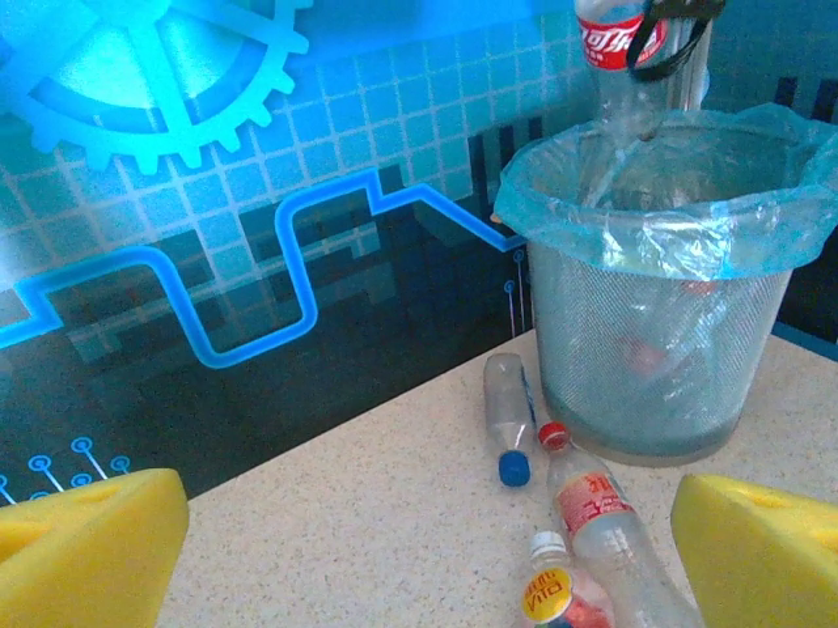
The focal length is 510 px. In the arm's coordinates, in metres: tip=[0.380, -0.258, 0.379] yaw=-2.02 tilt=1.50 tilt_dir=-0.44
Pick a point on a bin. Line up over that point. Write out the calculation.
Bin: pixel (616, 353)
Where the gripper would land: below the image
Error right in the image ≈ 0.146 m
Error up in the image ≈ 0.312 m
Image right, in the arm's axes = (cos(yaw), sin(yaw)) = (cos(-2.02), sin(-2.02)) = (-0.434, -0.901)
Image up, in the arm's axes = (-sin(yaw), cos(yaw)) = (0.901, -0.434)
Move = error right · image right + error up · image up = 0.146 · (-0.434, -0.901) + 0.312 · (0.901, -0.434) = (0.218, -0.267) m
Goal = tip + move = (0.380, -0.258) + (0.218, -0.267) = (0.598, -0.525) m
Length of the move = √(0.218² + (-0.267)²) = 0.345 m
Already lined up (within 0.02 m)? 0.345 ≥ 0.02, so no
